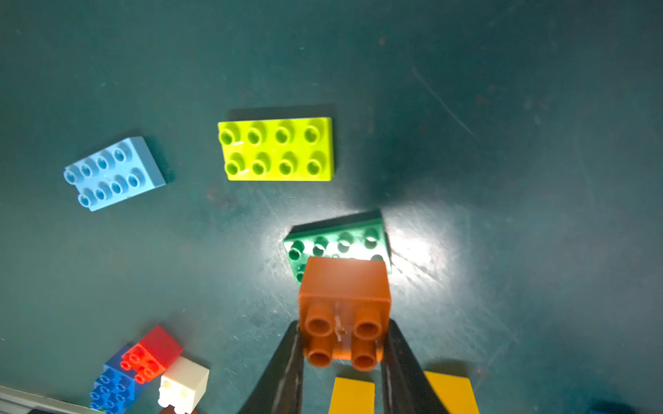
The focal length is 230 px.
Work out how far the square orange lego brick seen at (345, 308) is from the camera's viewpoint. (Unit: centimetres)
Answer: 7.7
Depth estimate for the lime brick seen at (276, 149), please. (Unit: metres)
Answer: 0.130
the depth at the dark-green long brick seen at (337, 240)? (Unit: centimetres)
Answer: 13.9
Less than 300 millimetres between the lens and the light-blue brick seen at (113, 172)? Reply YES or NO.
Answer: YES
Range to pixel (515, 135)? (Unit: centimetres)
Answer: 11.6
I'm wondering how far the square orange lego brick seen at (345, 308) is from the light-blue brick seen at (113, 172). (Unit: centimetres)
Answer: 18.2
